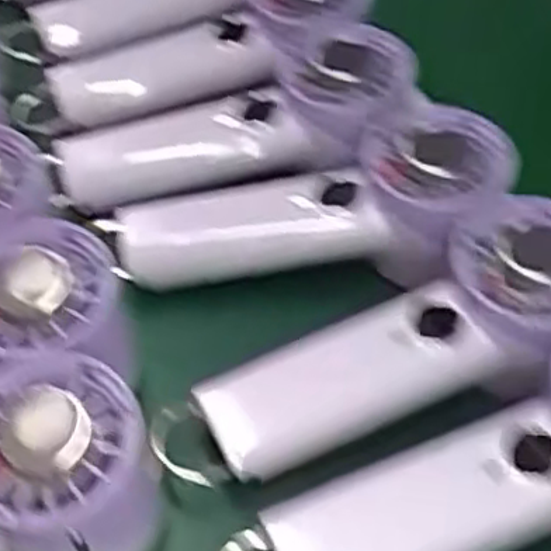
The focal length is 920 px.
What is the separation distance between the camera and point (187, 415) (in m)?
0.362

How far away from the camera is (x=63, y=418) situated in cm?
29.8

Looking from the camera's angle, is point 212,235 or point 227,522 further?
point 212,235

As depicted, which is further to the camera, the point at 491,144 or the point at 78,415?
the point at 491,144

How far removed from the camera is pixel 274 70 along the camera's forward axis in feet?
1.468

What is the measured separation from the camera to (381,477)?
13.37 inches

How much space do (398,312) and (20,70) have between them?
26.8cm

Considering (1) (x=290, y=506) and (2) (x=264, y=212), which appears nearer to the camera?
(1) (x=290, y=506)

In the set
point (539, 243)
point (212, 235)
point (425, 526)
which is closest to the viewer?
point (425, 526)

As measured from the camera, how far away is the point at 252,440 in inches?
14.14

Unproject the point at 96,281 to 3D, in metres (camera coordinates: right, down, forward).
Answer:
(-0.068, 0.002, 0.344)

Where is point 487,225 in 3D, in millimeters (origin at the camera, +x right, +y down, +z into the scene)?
(87, -21, 382)

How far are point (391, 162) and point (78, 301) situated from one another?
150 mm

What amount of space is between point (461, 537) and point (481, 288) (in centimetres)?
9.8

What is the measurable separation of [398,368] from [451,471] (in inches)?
1.82

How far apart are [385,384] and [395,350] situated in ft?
0.045

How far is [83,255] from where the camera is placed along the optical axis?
34.6 centimetres

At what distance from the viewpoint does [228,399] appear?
0.358m

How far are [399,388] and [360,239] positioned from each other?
7.8 centimetres

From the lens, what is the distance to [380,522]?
0.333 m

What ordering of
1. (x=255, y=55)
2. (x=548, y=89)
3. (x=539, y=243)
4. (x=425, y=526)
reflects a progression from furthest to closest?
(x=548, y=89), (x=255, y=55), (x=539, y=243), (x=425, y=526)

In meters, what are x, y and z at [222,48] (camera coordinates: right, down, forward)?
(-0.027, -0.117, 0.470)

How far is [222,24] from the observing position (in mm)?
487
